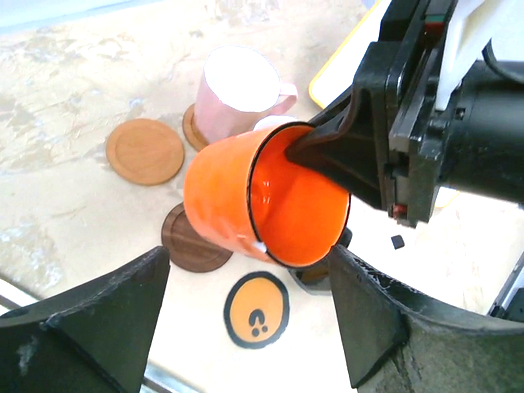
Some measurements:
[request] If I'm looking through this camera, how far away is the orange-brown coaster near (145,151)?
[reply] 15.3 in
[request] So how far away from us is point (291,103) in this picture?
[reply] 15.5 in
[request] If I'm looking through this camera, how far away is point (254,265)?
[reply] 15.7 in
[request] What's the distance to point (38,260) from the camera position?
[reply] 12.5 in
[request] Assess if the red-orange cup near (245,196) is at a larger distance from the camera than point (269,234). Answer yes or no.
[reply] no
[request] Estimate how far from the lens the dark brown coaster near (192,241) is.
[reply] 14.8 in
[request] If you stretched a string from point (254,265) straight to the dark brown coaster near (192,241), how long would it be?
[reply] 3.3 in
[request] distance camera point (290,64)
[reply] 21.2 in
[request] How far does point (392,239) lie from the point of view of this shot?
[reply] 14.2 in
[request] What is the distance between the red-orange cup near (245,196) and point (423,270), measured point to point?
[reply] 17.2 in
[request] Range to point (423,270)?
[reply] 19.6 in
